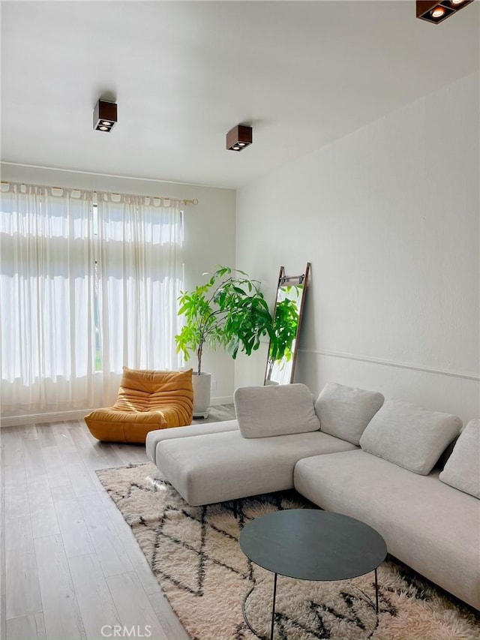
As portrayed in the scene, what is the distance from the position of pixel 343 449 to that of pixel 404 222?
169cm

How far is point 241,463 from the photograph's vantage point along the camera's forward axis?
10.0 feet

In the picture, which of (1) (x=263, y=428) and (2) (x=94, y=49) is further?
(1) (x=263, y=428)

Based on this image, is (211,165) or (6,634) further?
(211,165)

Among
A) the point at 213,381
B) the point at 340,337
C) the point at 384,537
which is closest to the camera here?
the point at 384,537

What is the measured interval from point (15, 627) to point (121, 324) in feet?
12.6

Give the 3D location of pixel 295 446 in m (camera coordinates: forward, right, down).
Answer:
(3.35, 0.38, 0.85)

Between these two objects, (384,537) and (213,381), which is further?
(213,381)

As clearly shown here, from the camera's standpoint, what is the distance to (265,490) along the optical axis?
309 centimetres

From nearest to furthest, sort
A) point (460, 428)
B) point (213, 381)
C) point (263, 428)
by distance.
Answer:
point (460, 428), point (263, 428), point (213, 381)

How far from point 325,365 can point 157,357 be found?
2.22 meters

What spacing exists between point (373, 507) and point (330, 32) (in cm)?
241

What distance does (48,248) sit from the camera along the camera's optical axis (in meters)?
5.28

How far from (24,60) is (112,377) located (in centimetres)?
353

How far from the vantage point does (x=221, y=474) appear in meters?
2.97

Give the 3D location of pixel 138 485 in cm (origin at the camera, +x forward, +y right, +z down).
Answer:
(357, -73, 118)

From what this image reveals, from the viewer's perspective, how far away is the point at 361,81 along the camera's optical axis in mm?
3113

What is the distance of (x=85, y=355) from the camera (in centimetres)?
549

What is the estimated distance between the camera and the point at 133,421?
4398mm

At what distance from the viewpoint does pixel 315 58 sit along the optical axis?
9.18 ft

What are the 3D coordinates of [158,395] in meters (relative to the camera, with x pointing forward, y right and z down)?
(5.00, -0.82, 0.75)

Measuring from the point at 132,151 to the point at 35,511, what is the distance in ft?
10.4

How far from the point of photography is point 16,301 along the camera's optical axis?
5.13 metres
